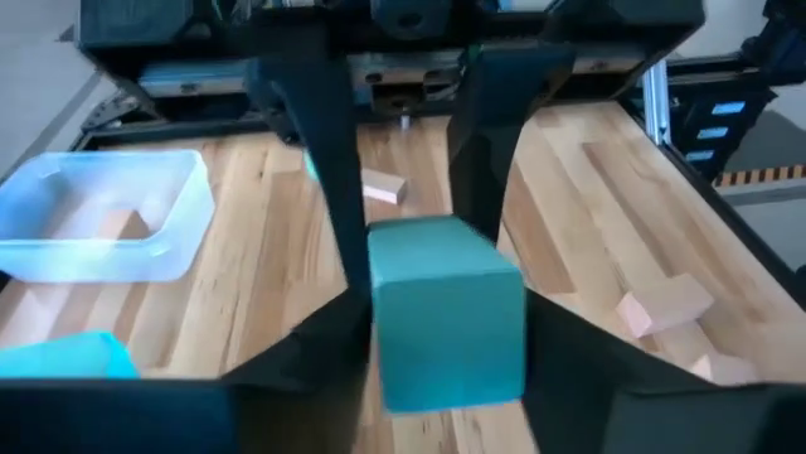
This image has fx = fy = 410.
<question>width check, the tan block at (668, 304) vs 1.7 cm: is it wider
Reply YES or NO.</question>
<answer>YES</answer>
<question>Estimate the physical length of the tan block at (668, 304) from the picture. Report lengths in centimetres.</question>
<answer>7.7 cm</answer>
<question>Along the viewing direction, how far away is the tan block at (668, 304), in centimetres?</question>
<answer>33.3 cm</answer>
